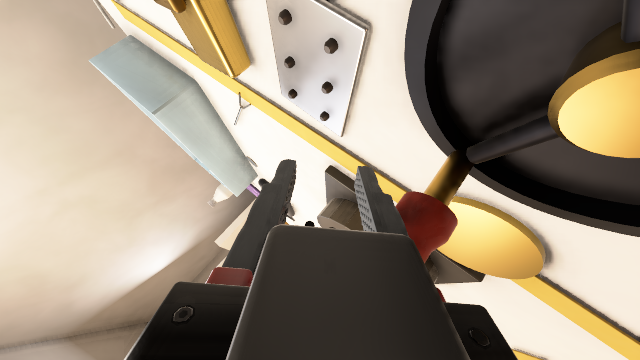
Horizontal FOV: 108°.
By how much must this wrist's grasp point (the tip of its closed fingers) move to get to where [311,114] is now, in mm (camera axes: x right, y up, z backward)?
(-15, 76, -123)

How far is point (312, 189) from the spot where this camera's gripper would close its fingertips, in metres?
0.411

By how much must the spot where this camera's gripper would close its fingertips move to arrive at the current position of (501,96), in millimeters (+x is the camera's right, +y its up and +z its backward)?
(93, 40, 42)

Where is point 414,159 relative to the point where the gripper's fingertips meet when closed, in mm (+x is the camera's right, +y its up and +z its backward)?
(90, 16, -67)

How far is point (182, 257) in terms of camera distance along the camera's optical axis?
238.2cm

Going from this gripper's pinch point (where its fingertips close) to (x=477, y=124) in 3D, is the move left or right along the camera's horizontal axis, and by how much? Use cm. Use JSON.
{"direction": "right", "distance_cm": 9.4}

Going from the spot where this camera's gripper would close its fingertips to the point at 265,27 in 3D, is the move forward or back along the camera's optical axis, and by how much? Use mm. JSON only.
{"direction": "forward", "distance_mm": 66}

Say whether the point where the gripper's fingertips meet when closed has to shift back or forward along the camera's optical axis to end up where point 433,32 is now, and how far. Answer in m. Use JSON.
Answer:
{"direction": "back", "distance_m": 0.052}

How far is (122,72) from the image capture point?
0.552 metres

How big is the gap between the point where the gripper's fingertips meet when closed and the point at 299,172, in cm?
37.7

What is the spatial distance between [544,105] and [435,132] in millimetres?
54

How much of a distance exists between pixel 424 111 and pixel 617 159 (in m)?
0.091

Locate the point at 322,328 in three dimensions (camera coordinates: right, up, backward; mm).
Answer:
(0, -20, -31)

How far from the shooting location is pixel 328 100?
246mm

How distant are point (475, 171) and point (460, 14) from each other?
95 mm

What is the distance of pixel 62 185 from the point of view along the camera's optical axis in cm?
118.8

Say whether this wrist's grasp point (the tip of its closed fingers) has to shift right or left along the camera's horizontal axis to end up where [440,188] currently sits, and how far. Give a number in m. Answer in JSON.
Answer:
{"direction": "right", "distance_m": 0.068}

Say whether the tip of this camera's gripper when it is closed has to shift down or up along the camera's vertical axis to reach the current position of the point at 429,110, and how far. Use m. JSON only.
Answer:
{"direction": "up", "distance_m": 0.038}

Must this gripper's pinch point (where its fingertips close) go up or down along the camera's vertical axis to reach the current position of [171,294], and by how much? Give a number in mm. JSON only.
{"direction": "down", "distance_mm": 32}

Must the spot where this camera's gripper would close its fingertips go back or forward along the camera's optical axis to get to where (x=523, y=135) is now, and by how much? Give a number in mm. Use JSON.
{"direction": "back", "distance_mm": 54}
